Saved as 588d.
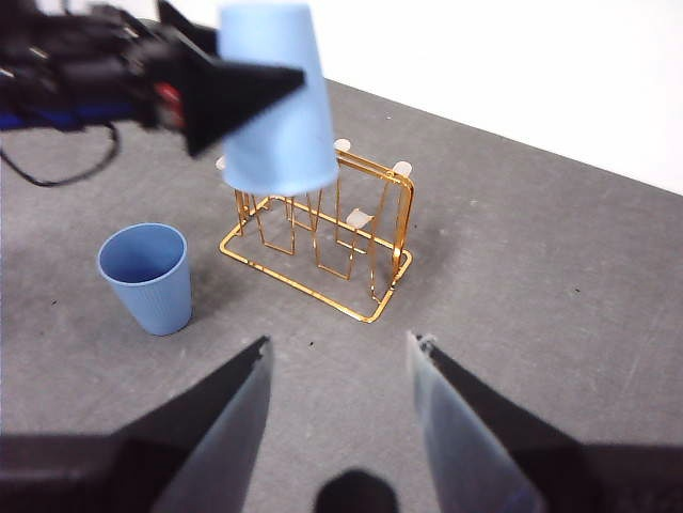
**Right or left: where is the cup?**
left

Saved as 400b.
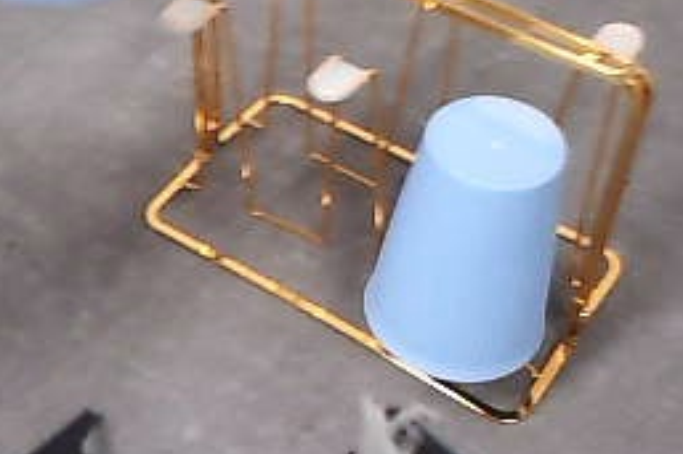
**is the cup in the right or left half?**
right

